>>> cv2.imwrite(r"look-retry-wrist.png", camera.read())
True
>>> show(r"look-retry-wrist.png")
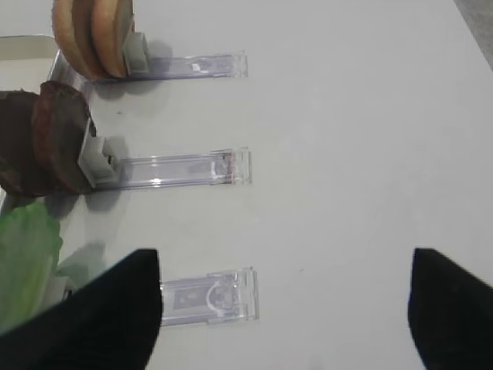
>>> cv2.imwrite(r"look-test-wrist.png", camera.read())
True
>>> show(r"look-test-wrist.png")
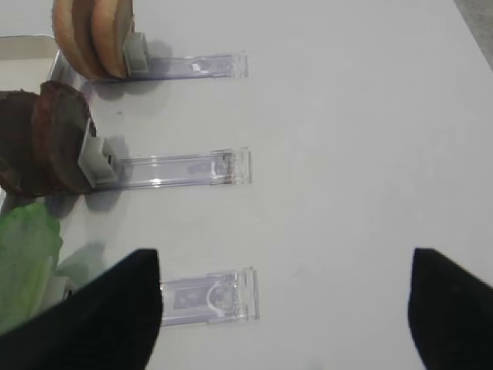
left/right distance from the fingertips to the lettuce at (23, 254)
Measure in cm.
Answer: left by 16 centimeters
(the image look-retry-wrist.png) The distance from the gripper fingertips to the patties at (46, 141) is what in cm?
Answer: roughly 27 centimeters
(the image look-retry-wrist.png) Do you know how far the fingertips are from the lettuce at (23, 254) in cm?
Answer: roughly 22 centimeters
